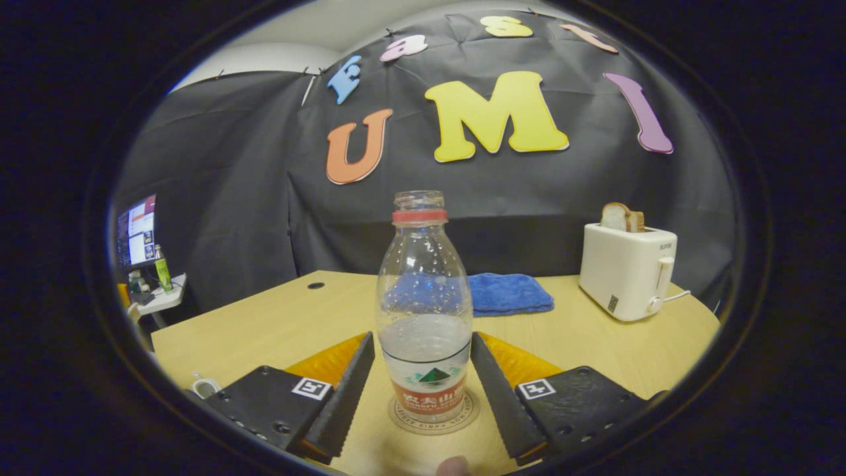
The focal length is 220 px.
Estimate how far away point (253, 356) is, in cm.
24.0
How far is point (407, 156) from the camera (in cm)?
60.2
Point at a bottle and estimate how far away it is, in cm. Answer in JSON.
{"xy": [424, 306], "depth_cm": 11.5}
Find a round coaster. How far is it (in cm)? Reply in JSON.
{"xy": [465, 417], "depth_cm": 14.8}
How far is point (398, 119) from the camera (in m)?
0.585
